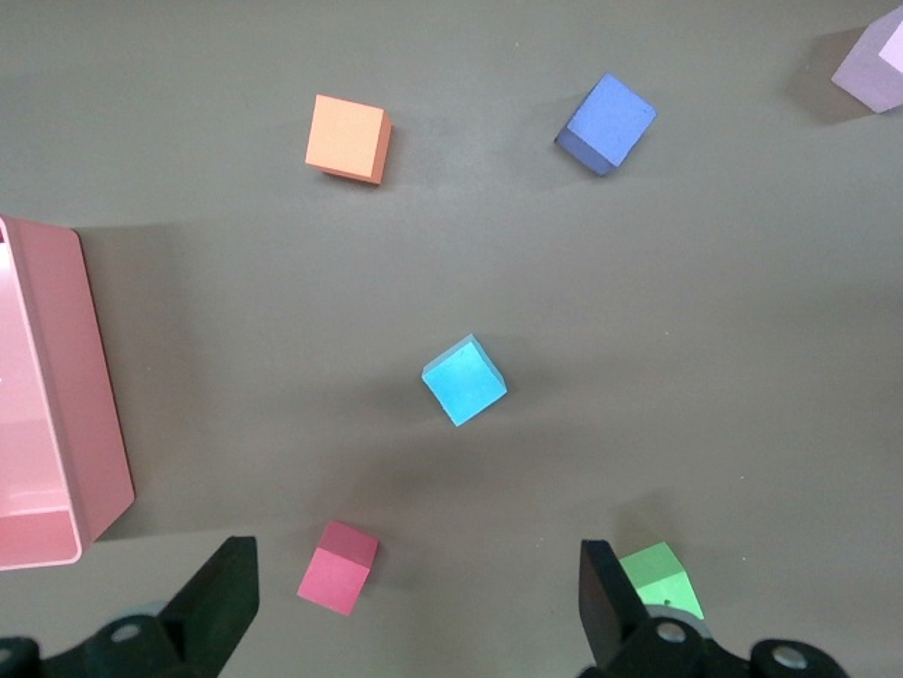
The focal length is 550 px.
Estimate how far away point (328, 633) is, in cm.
62.8
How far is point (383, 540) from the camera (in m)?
0.609
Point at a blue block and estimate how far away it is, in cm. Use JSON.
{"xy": [462, 377], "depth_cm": 51.6}
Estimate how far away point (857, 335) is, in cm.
57.1
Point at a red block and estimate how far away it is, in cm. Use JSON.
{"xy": [340, 565], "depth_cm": 55.3}
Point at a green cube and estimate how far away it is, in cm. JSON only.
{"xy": [656, 572], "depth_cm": 56.7}
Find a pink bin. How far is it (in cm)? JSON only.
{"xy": [64, 465], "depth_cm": 48.7}
